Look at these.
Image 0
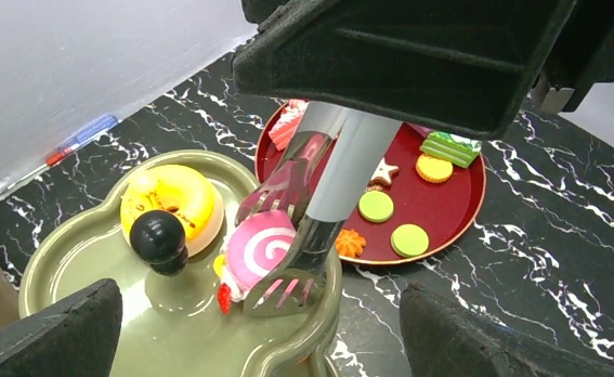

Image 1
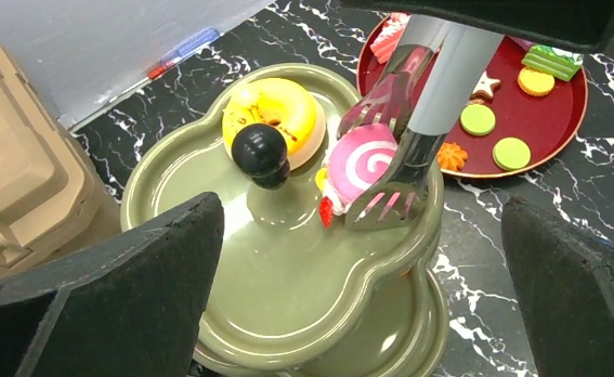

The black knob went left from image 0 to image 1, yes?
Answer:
no
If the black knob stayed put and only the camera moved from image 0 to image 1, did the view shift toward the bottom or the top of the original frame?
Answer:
the bottom
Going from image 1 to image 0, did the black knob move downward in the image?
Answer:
yes
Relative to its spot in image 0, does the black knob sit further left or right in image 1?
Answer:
right
